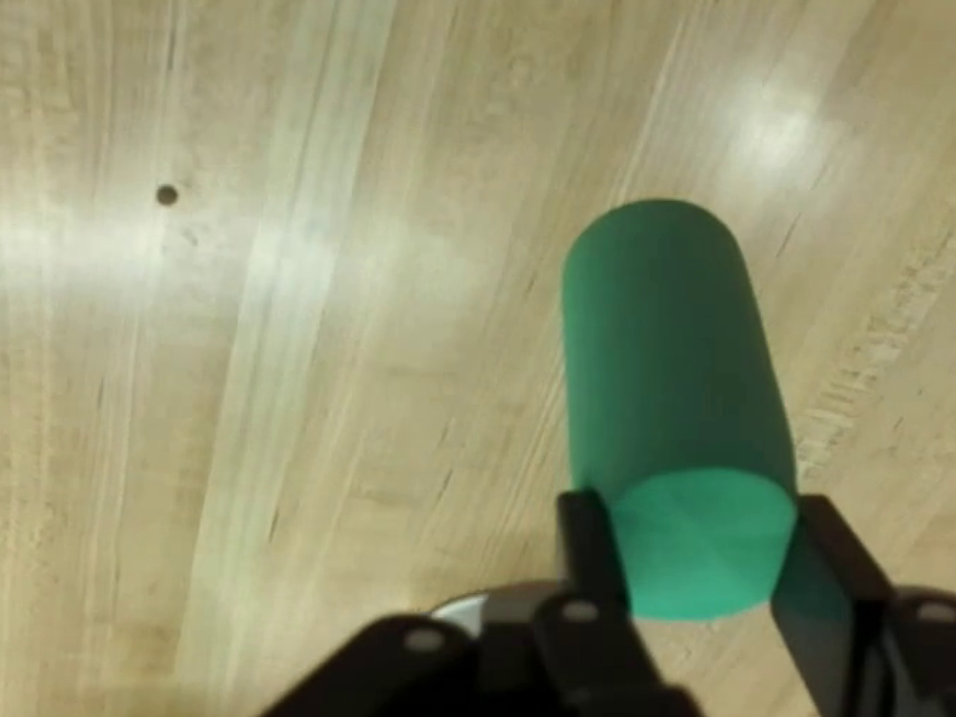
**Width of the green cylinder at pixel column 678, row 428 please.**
~3.6 cm

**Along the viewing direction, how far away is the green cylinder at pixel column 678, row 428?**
~16.3 cm

